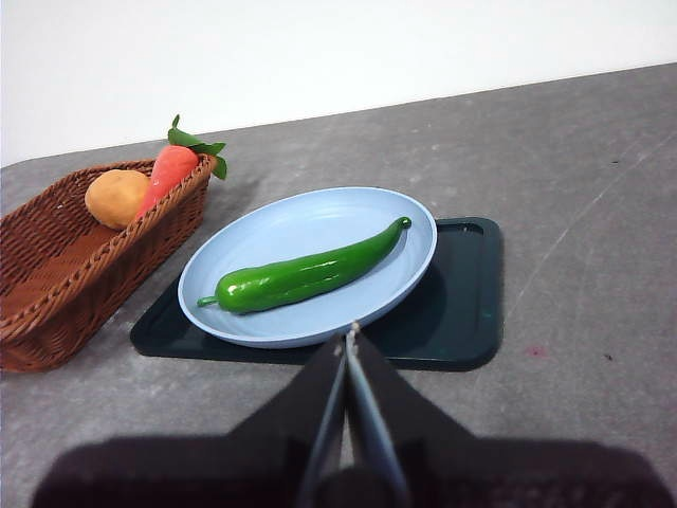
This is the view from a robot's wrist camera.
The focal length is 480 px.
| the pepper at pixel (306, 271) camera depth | 33.8 centimetres. |
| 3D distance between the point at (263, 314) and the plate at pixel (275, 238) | 10.1 centimetres. |
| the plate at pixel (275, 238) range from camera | 42.9 centimetres. |
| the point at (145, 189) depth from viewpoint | 47.9 centimetres. |
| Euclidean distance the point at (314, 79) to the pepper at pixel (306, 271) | 48.7 centimetres. |
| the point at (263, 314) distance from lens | 34.6 centimetres. |
